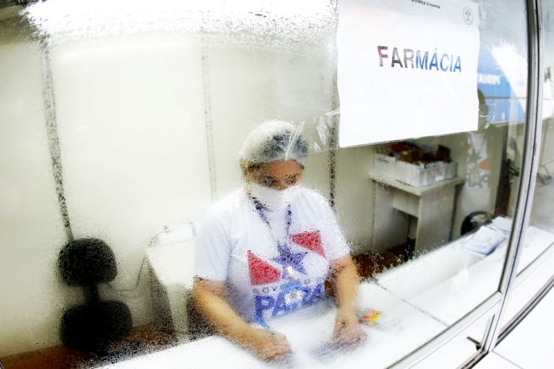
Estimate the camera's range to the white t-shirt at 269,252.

39.4 inches

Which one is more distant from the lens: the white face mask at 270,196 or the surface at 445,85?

The surface at 445,85

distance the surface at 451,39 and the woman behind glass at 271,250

38.7 inches

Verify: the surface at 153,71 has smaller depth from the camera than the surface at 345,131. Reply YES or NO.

YES

